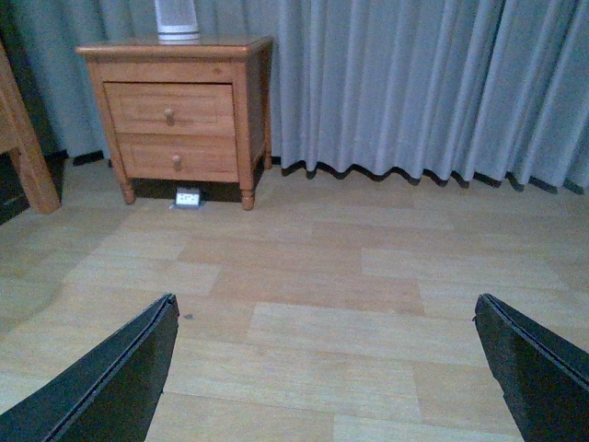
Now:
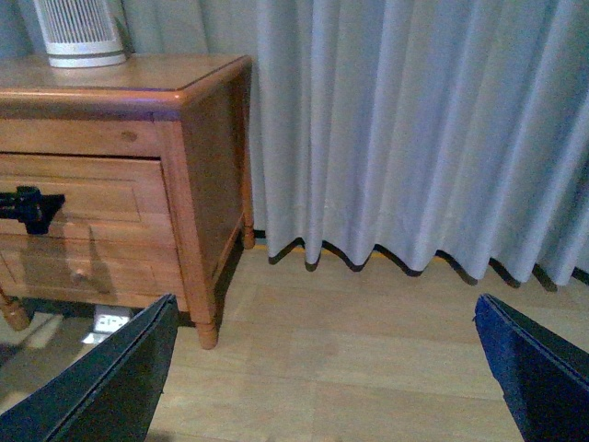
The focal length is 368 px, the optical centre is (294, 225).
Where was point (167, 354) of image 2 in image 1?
on the gripper
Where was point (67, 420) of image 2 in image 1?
on the gripper
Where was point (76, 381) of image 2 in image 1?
on the gripper
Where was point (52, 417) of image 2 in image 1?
on the gripper
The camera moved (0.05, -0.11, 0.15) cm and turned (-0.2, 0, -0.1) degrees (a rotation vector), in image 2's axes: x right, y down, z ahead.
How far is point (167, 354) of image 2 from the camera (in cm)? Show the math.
Match in image 1: it moves with the camera, so can't triangulate
Depth by eye ≈ 9.4 cm
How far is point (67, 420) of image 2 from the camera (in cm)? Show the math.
Match in image 1: it moves with the camera, so can't triangulate
Depth by eye ≈ 6.0 cm
